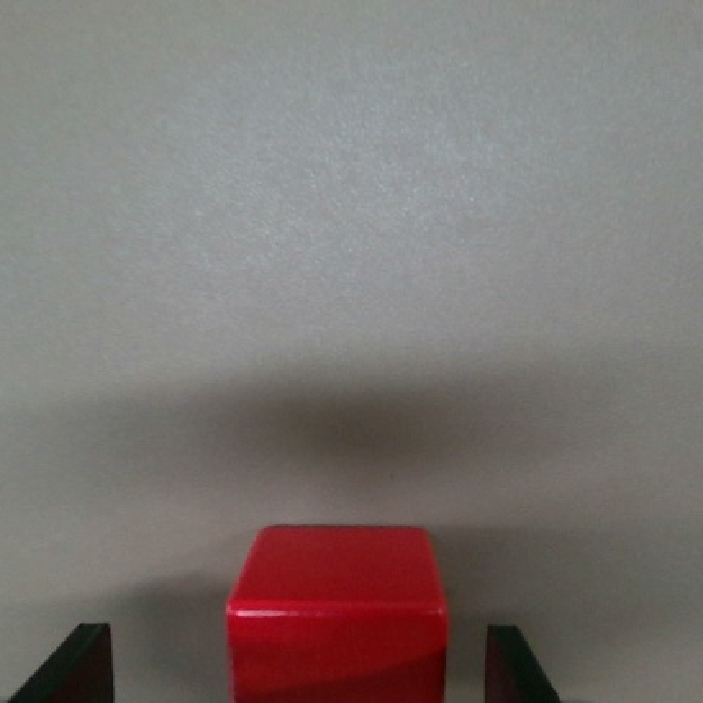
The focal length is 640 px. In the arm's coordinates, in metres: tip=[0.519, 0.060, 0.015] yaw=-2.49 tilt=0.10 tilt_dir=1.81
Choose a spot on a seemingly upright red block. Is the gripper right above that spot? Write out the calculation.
Seemingly upright red block: pixel (336, 654)
Where the gripper would land: (301, 640)
Gap right in the picture ≈ 0.010 m
Gap up in the picture ≈ 0.013 m, ignoring height (the point only appears below the landing spot because of the viewpoint)
Picture right, in the arm's axes = (cos(yaw), sin(yaw)) = (cos(-2.49), sin(-2.49)) = (-0.795, -0.606)
Picture up, in the arm's axes = (-sin(yaw), cos(yaw)) = (0.606, -0.795)
Move = gap right × picture right + gap up × picture up = 0.010 × (-0.795, -0.606) + 0.013 × (0.606, -0.795) = (0.000, -0.016) m
Target = tip + move = (0.519, 0.060) + (0.000, -0.016) = (0.519, 0.044) m
Length of the move = √(0.000² + (-0.016)²) = 0.016 m
Lined up (within 0.02 m)? 0.016 < 0.02, so yes
